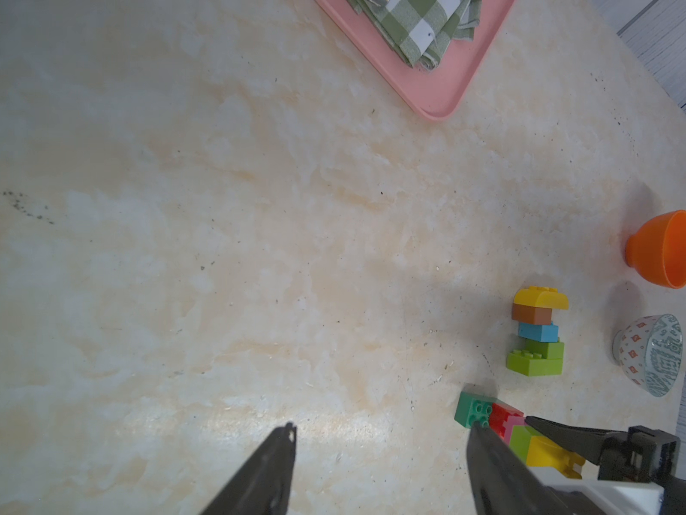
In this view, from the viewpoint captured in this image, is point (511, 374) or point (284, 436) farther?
point (511, 374)

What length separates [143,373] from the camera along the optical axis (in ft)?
0.720

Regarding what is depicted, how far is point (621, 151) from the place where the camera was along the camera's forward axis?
1.319 ft

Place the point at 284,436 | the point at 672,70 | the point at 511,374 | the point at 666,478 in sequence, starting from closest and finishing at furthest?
the point at 284,436 < the point at 666,478 < the point at 511,374 < the point at 672,70

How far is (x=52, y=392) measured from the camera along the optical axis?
205 mm

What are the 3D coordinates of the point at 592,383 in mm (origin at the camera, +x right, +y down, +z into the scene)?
(383, 181, 392)

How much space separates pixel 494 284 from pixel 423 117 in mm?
193

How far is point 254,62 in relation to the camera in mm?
240

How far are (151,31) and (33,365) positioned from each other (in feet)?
0.715

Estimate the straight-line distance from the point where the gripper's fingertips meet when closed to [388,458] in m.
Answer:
0.238

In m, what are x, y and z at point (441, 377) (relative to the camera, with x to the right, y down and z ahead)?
(0.110, 0.124, 0.302)

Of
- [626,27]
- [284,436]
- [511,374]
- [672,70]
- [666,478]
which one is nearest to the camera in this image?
[284,436]

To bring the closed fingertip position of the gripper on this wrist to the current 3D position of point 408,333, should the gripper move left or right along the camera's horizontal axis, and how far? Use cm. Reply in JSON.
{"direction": "right", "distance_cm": 5.8}

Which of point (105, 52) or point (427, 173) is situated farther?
point (427, 173)

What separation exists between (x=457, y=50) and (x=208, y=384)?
1.228 feet

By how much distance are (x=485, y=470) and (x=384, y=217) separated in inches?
8.83

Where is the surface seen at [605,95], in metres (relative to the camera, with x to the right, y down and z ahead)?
(0.380, -0.219, 0.386)

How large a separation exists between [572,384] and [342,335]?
367mm

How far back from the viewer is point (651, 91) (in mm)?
426

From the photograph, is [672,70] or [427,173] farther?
[672,70]

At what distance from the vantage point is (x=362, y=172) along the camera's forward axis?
10.61 inches

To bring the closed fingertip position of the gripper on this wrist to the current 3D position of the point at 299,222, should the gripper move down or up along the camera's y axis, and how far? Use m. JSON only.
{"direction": "up", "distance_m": 0.082}

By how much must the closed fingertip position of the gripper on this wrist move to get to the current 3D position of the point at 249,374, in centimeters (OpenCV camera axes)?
(-8.6, 3.5, 14.9)

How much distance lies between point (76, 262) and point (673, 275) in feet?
2.314

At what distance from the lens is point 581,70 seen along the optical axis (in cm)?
36.7

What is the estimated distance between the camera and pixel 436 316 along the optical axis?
0.298 metres

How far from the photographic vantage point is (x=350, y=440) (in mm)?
269
